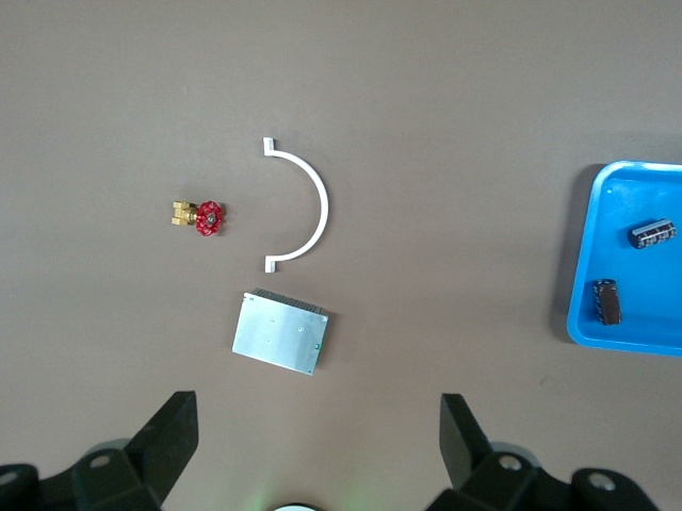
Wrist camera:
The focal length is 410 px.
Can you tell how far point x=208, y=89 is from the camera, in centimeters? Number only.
60.4
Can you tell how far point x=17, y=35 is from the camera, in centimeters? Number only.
61.5
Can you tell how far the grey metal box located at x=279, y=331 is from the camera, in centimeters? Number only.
61.9
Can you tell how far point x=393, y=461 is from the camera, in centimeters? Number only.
68.2
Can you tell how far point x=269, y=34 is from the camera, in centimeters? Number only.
58.3
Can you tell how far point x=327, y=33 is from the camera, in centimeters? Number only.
57.5
